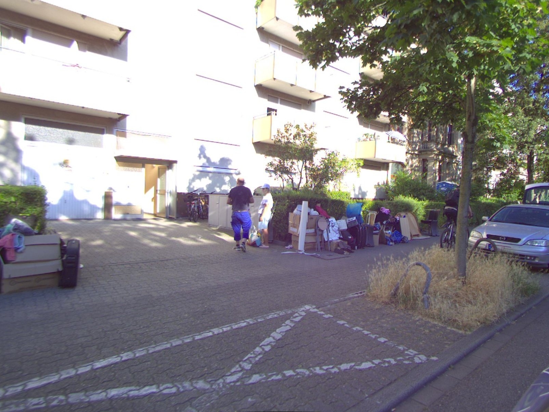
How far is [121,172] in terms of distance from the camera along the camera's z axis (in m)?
13.1

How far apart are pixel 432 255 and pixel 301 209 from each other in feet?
10.7

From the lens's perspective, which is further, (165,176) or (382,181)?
(382,181)

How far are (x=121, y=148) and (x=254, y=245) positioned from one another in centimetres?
670

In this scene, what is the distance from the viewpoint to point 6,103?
10.8m

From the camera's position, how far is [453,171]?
3142 centimetres

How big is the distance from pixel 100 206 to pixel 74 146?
2.20m

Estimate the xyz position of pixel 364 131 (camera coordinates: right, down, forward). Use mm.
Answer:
(6062, -4783, 22693)

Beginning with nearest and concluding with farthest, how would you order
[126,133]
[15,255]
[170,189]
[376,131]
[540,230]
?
1. [15,255]
2. [540,230]
3. [126,133]
4. [170,189]
5. [376,131]

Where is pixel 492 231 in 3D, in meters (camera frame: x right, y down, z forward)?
(4.99, 0.57, 7.70)

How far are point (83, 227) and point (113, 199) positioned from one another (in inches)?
121

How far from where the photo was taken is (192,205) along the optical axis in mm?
13136

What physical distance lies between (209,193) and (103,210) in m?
4.16

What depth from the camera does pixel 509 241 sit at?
730 cm

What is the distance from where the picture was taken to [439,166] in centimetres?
2683

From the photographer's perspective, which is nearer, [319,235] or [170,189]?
[319,235]

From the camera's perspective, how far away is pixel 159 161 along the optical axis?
14.0 m

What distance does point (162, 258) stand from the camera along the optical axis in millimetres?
6652

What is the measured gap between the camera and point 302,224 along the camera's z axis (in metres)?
8.07

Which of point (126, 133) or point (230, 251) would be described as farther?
point (126, 133)

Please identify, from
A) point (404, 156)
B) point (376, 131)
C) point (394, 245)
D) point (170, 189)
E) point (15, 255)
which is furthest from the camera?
point (404, 156)

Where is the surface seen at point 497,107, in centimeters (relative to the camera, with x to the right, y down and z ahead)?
(406, -172, 611)

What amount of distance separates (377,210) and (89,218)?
10149mm
